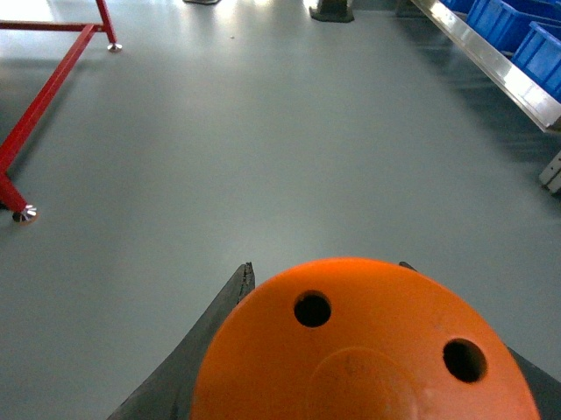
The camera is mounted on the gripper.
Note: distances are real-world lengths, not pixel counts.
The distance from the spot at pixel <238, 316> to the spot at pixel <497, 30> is 2059 millimeters.
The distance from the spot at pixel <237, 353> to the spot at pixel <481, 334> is 48 millimeters.
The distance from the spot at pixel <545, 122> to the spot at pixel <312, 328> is 1698 millimeters.
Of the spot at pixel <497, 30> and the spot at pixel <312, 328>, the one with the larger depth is the spot at pixel <497, 30>.
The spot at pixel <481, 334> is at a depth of 67 millimeters.
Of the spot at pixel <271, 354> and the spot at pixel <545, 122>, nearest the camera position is the spot at pixel <271, 354>.
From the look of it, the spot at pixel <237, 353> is 71 millimeters from the camera.
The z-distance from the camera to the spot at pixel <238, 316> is 74 millimeters.
